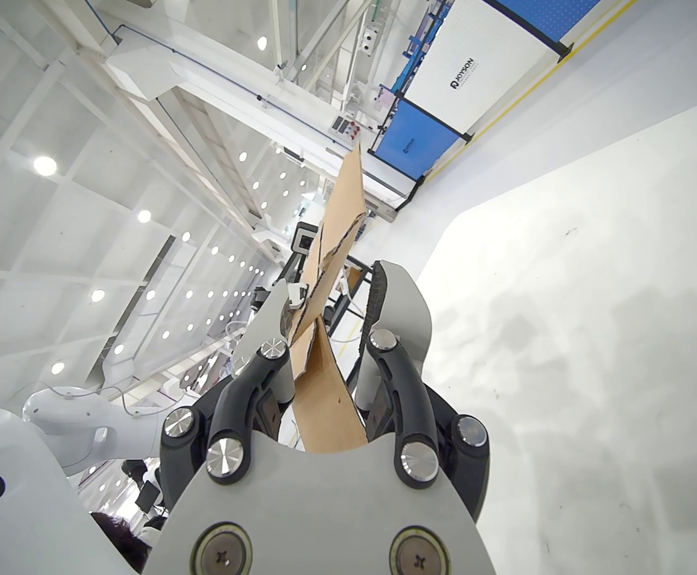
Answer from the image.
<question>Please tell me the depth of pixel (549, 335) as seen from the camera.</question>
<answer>The depth is 25.9 cm.</answer>
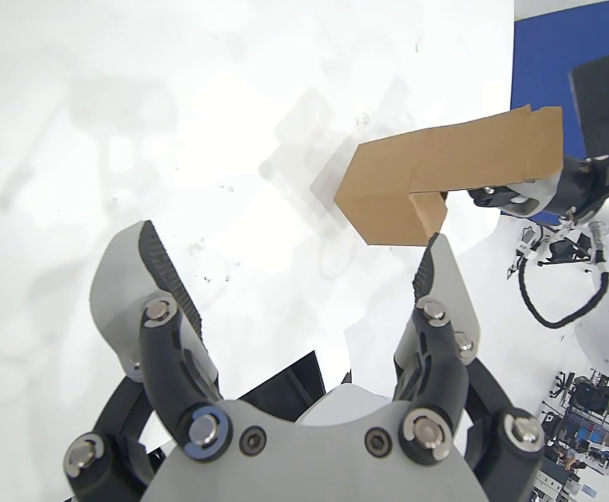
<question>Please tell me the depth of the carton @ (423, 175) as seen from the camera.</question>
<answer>The depth is 25.1 cm.</answer>
